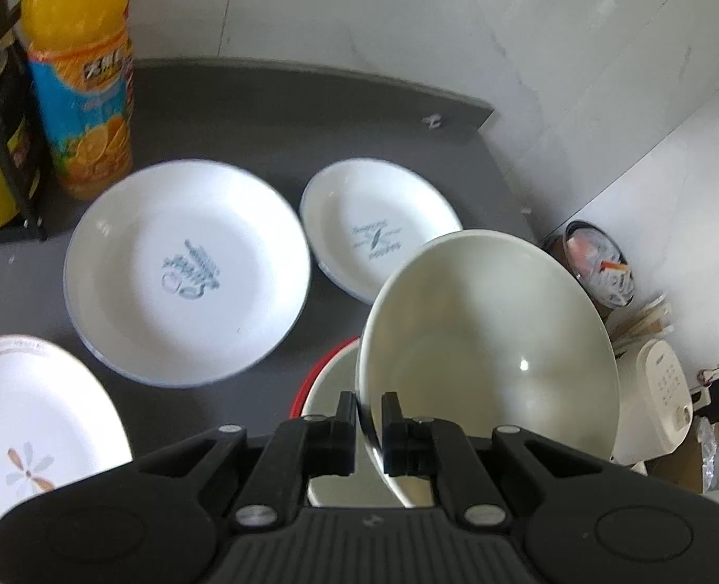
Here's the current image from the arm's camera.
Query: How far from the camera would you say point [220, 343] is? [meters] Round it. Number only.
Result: 0.31
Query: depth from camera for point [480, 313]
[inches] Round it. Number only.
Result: 8
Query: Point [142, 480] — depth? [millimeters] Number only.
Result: 62
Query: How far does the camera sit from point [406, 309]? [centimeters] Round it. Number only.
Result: 19
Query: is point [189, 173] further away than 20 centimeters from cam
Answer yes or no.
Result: yes
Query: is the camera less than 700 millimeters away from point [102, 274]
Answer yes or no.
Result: yes
